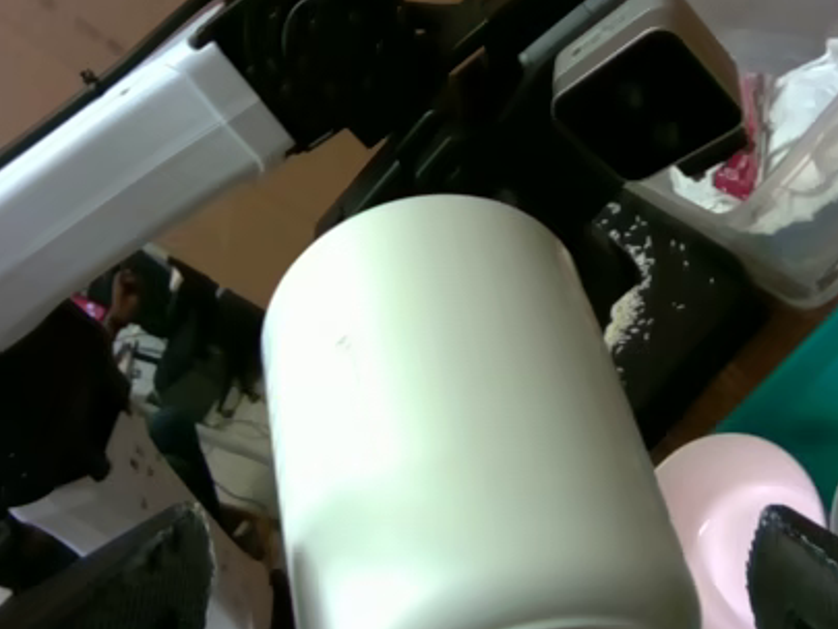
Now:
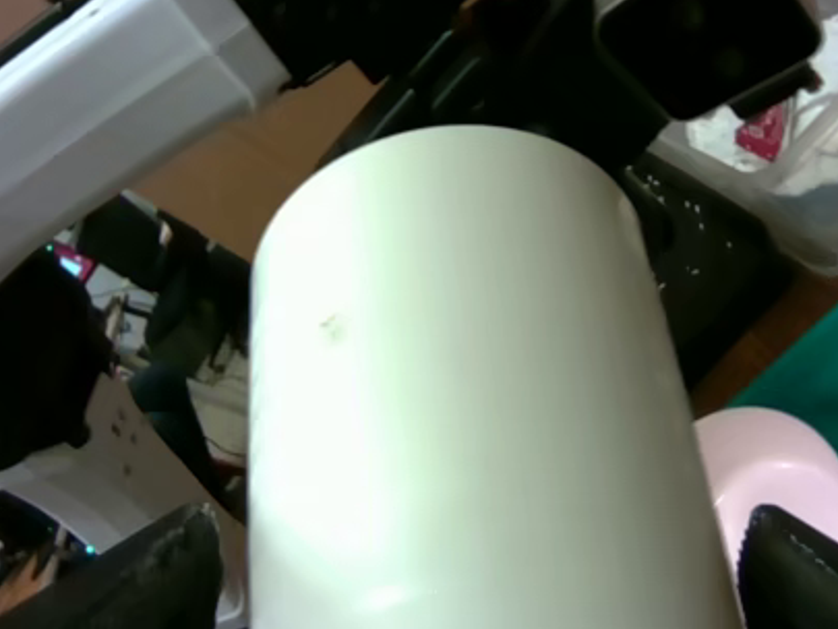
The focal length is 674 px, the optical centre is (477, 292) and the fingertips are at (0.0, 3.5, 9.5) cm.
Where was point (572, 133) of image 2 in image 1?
[536, 195]
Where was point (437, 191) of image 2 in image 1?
[420, 248]
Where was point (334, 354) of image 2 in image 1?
[346, 365]
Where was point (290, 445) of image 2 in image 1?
[308, 441]
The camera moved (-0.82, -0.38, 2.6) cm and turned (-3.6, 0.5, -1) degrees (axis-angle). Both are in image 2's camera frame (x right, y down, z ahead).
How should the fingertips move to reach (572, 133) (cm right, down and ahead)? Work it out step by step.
In image 1: (536, 195)
Lens distortion: small
With the camera's turn undone = (536, 195) rotated by (3.6, -0.5, 1) degrees = (533, 152)
Parallax in x = 533 - 572 = -39 px
Pixels from centre = 533 - 477 = 56 px
Depth = (focal length · move right - pixels from centre · move ahead) / parallax = (674 · (-0.82) - 56 · 2.6) / (-39) = (-552.68 - 145.6) / (-39) = -698.28 / (-39) = 17.9 cm
Right of the camera = (x - centre x) · depth / focal length = (572 - 477) · 17.9 / 674 = 2.5 cm
Down from the camera = (y - centre y) · depth / focal length = (133 - 292) · 17.9 / 674 = -4.2 cm
Offset = (right, down, depth) - fingertips = (2.5, -4.2, 17.9) - (0.0, 3.5, 9.5) = (2.5, -7.7, 8.4) cm
If I closed now, would that point be between the fingertips? no
